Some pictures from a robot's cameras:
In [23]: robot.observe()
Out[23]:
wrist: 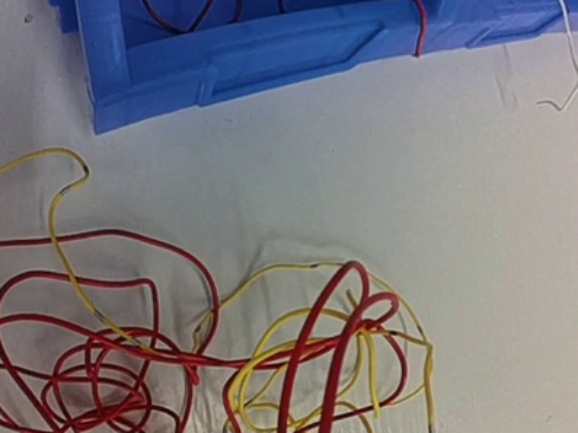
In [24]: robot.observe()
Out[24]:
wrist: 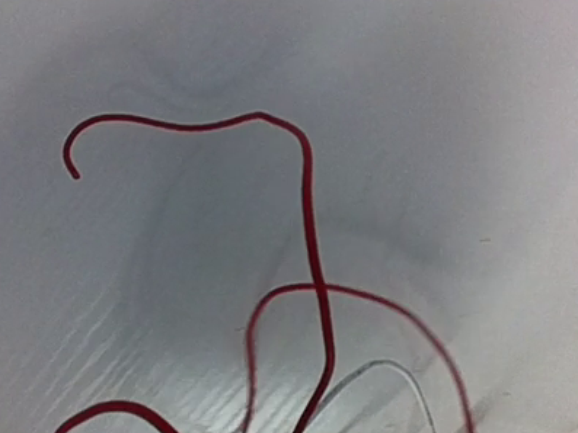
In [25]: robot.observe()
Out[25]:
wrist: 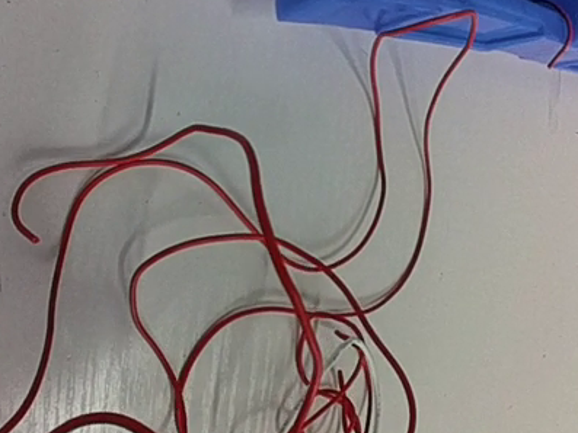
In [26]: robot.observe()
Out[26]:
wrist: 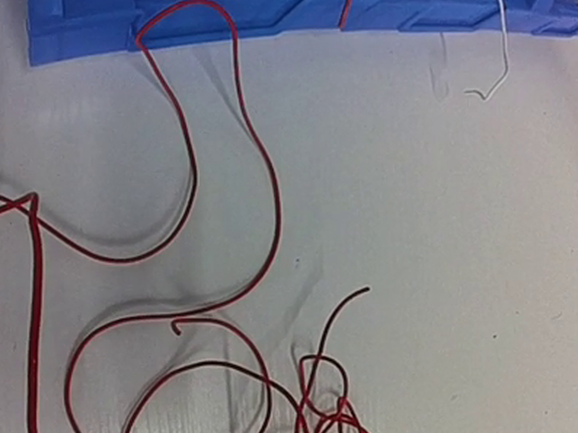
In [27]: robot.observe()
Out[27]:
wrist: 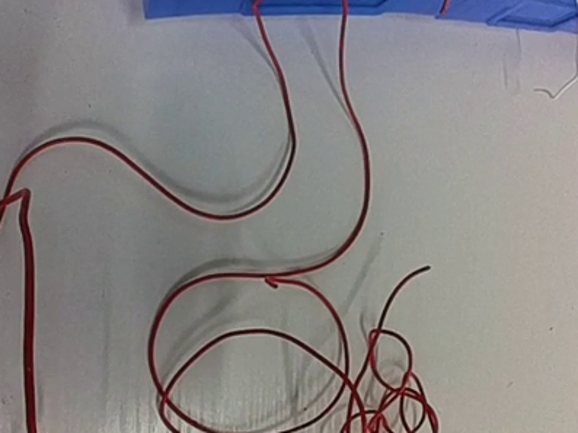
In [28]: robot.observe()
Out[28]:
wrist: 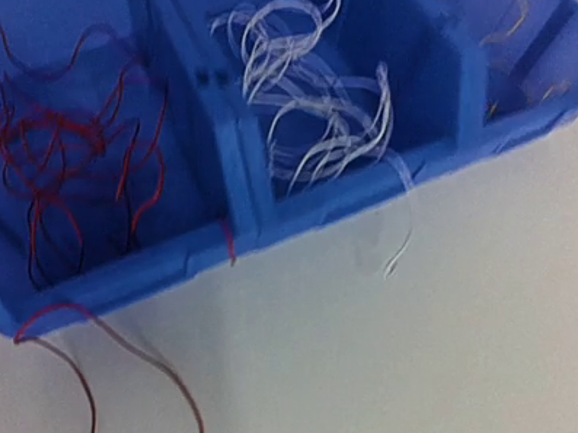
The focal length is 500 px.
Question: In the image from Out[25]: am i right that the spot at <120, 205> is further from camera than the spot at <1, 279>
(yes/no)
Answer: Yes

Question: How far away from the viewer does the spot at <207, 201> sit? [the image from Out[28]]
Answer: 31.9 centimeters

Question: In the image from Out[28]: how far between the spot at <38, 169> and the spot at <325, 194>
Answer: 20.2 centimeters

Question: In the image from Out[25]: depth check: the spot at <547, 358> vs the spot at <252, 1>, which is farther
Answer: The spot at <547, 358>

